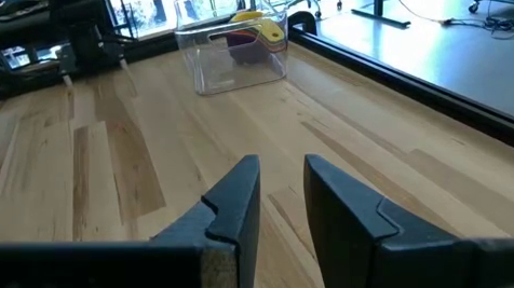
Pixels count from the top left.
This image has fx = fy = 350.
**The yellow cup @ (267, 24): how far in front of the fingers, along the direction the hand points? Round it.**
17 in

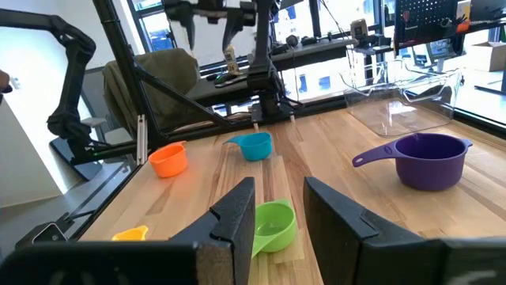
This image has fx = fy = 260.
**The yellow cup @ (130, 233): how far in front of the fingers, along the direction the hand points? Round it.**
8 in

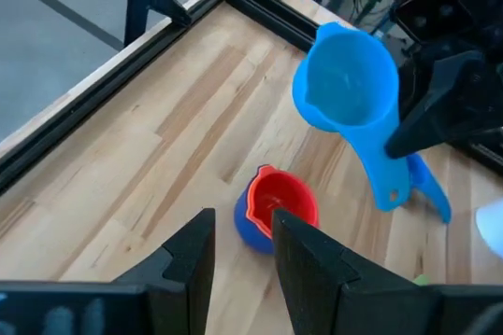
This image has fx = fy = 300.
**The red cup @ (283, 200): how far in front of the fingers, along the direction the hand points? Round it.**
9 in

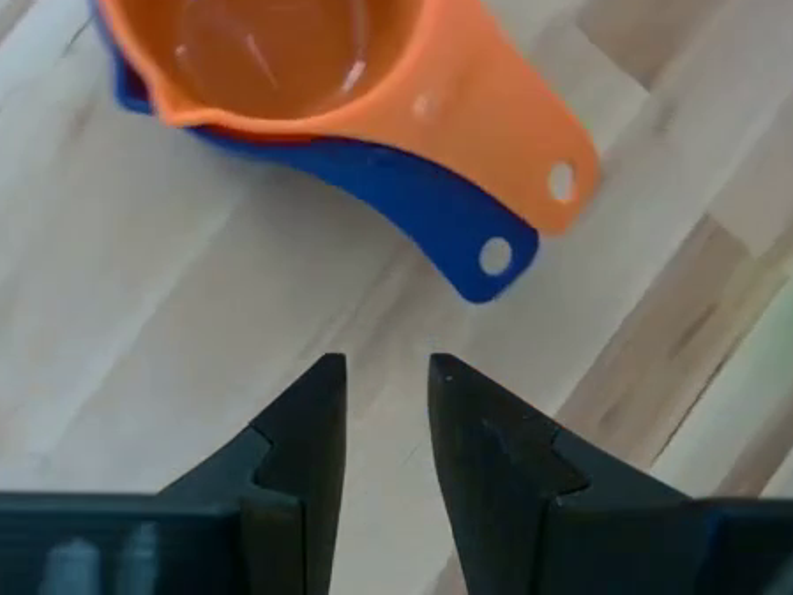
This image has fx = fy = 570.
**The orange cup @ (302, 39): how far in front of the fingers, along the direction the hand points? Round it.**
4 in

